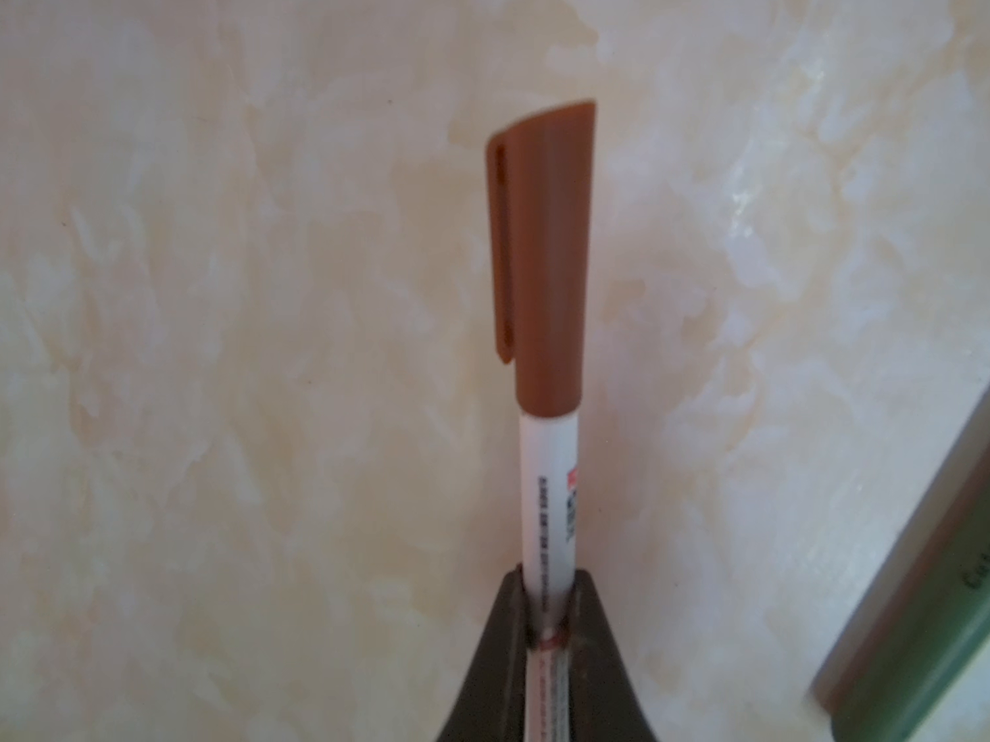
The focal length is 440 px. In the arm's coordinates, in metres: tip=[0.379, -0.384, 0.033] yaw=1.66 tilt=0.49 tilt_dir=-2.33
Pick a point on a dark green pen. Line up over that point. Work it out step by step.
Dark green pen: at (978, 589)
Spot straight below the gripper: (542, 594)
Offset right in the image ~ 0.079 m
Offset up in the image ~ 0.010 m
Image right, in the arm's axes = (cos(yaw), sin(yaw)) = (cos(1.66), sin(1.66)) = (-0.089, 0.996)
Image up, in the arm's axes = (-sin(yaw), cos(yaw)) = (-0.996, -0.089)
Move = offset right * image right + offset up * image up = 0.079 * (-0.089, 0.996) + 0.010 * (-0.996, -0.089) = (-0.017, 0.078) m
New position = tip + move = (0.379, -0.384) + (-0.017, 0.078) = (0.362, -0.306) m
Distance to move = sqrt((-0.017)**2 + 0.078**2) = 0.080 m
Lined up before the move (within 0.02 m)? 0.080 >= 0.02, so no
